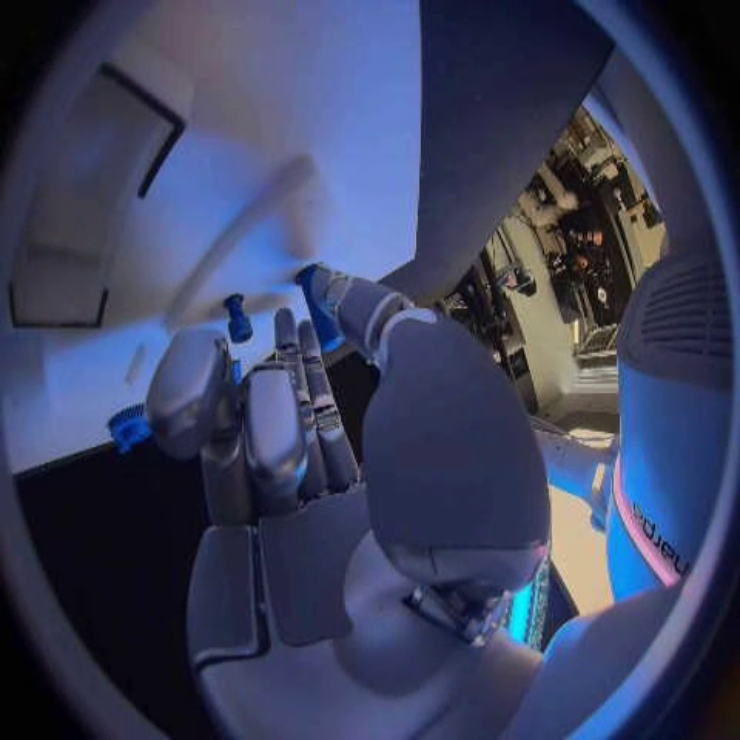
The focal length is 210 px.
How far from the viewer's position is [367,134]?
0.067m

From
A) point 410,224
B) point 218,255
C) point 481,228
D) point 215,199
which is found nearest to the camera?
point 215,199

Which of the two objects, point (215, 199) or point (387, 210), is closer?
point (215, 199)

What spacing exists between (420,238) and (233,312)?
16.9cm

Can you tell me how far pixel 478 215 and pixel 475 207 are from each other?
24 mm

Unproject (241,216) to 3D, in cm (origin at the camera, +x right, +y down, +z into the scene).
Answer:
(-5.1, -5.0, 6.9)

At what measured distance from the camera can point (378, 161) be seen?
82mm

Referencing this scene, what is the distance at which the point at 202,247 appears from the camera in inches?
2.69

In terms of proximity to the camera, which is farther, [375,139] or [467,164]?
[467,164]

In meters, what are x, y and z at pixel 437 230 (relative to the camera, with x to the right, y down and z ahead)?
(0.072, -0.110, 0.183)

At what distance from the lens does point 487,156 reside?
0.104 m

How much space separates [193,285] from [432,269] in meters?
0.297

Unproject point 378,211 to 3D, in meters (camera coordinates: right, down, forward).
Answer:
(0.008, -0.080, 0.119)

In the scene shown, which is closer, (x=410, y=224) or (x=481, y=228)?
(x=410, y=224)

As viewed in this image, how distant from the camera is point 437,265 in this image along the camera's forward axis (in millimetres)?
288

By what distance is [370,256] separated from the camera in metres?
0.168

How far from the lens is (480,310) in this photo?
0.538m

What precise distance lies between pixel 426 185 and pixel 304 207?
83 mm

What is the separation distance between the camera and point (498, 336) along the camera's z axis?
523 millimetres

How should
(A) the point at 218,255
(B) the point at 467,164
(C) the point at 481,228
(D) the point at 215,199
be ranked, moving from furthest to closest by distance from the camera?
(C) the point at 481,228
(B) the point at 467,164
(A) the point at 218,255
(D) the point at 215,199

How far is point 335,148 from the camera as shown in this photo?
0.218ft

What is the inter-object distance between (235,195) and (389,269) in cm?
17.6

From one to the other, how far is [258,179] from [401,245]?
14.6cm
